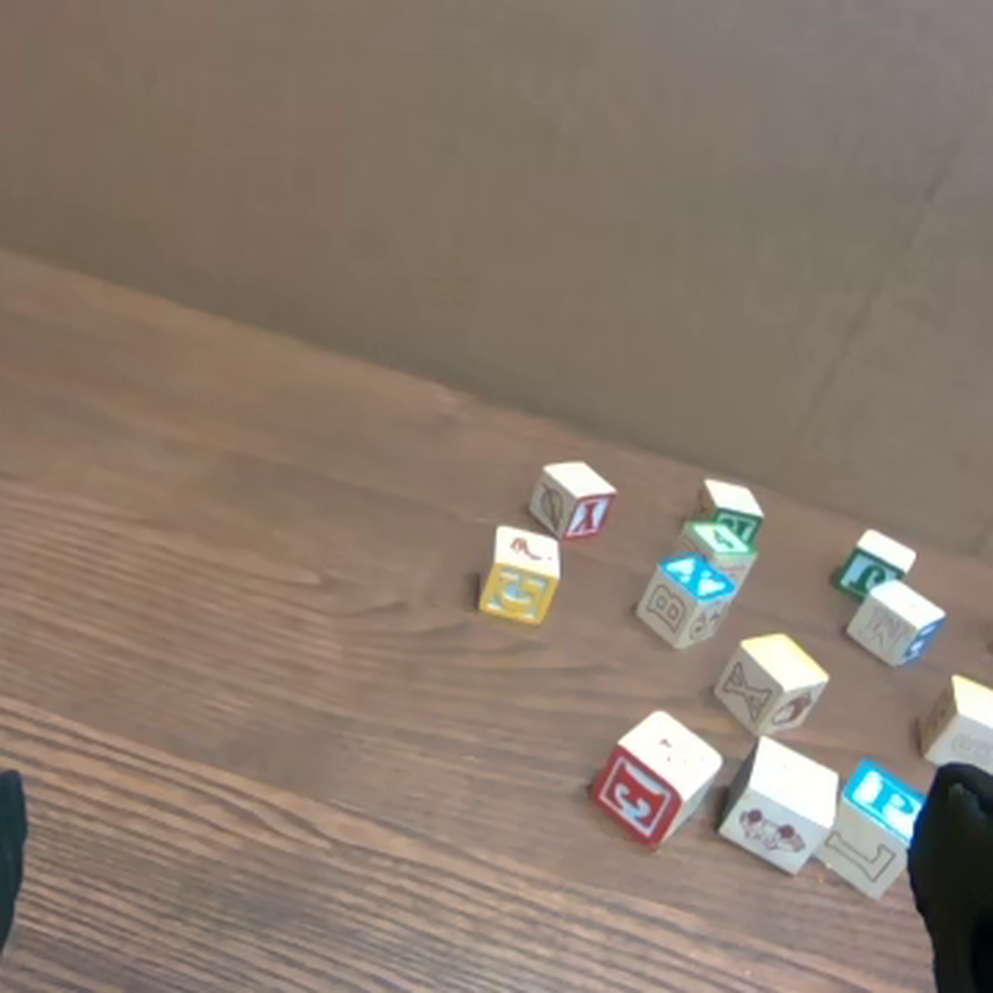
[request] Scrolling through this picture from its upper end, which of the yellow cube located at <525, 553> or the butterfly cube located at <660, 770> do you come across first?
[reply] the yellow cube
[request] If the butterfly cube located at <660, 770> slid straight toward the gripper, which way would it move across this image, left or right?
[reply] left
